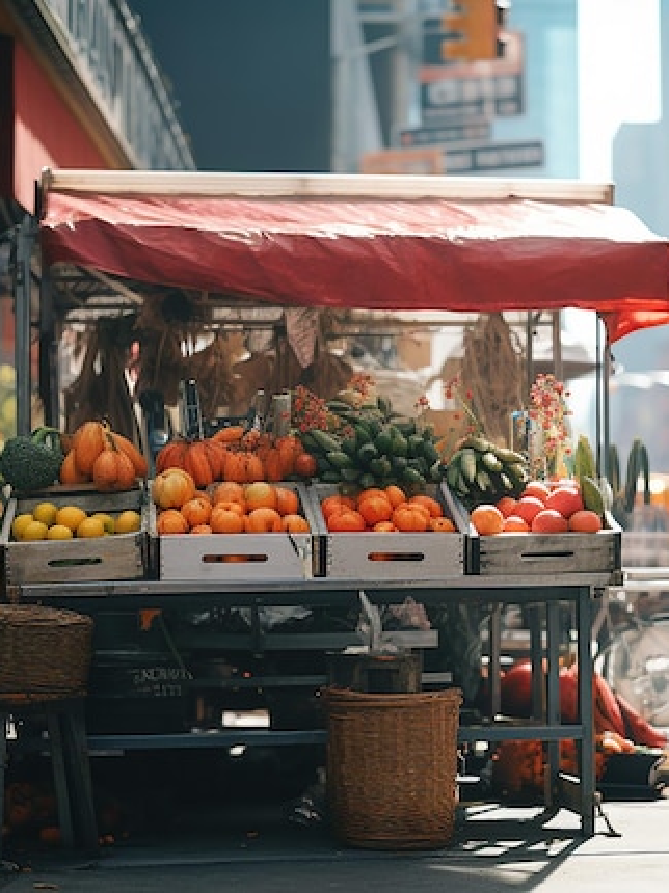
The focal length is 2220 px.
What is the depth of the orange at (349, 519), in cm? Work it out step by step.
Edges: (326, 521), (365, 521)
True size: about 16.9 cm
Size in the image = 365 - 326 = 39 px
Distance = focal length * true size / size in the image = 2220 * 16.9 / 39 = 962.0 cm
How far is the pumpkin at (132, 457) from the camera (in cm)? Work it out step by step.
Edges: (113, 432), (146, 478)
True size: about 25.6 cm
Size in the image = sqrt((146 - 113)^2 + (478 - 432)^2) = 57 px
Distance = focal length * true size / size in the image = 2220 * 25.6 / 57 = 997.1 cm
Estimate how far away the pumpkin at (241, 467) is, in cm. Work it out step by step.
Edges: (222, 467), (264, 467)
True size: about 18.8 cm
Size in the image = 264 - 222 = 42 px
Distance = focal length * true size / size in the image = 2220 * 18.8 / 42 = 993.7 cm
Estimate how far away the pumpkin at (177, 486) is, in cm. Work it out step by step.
Edges: (151, 489), (197, 490)
True size: about 19.7 cm
Size in the image = sqrt((197 - 151)^2 + (490 - 489)^2) = 46 px
Distance = focal length * true size / size in the image = 2220 * 19.7 / 46 = 950.7 cm
